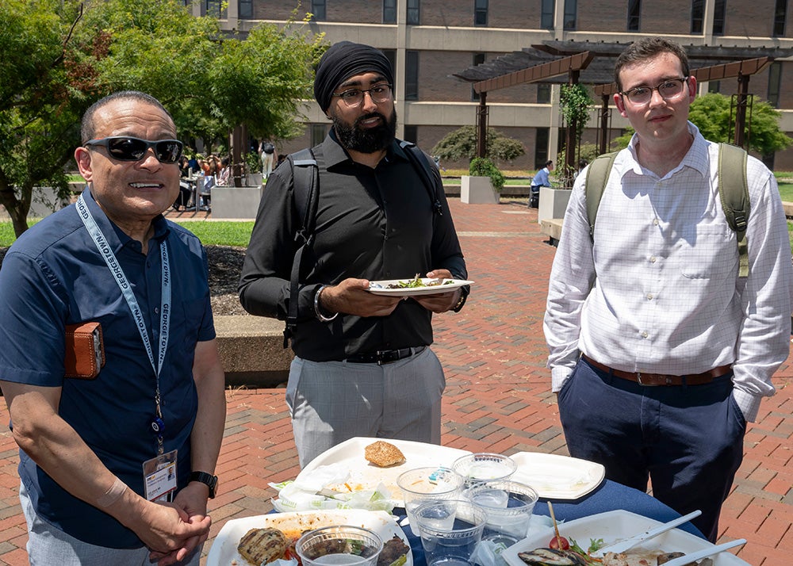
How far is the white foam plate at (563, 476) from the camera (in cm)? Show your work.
Opposite edges: (511, 458), (605, 470)
Real size ≈ 30.0 cm
Size in the image = sqrt((605 - 511)^2 + (470 - 458)^2) = 95 px
Focal length ≈ 720 px
Distance = focal length * real size / size in the image = 720 * 30.0 / 95 = 227.4 cm
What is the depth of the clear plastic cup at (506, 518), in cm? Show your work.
Opposite edges: (466, 496), (538, 496)
Real size ≈ 18.7 cm
Size in the image = 538 - 466 = 72 px
Distance = focal length * real size / size in the image = 720 * 18.7 / 72 = 187.0 cm
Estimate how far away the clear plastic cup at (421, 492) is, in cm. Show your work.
Opposite edges: (418, 468), (418, 535)
Real size ≈ 18.5 cm
Size in the image = 535 - 468 = 67 px
Distance = focal length * real size / size in the image = 720 * 18.5 / 67 = 198.8 cm
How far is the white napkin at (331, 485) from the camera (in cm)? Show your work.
Opposite edges: (271, 500), (394, 501)
Real size ≈ 36.2 cm
Size in the image = sqrt((394 - 271)^2 + (501 - 500)^2) = 123 px
Distance = focal length * real size / size in the image = 720 * 36.2 / 123 = 211.9 cm
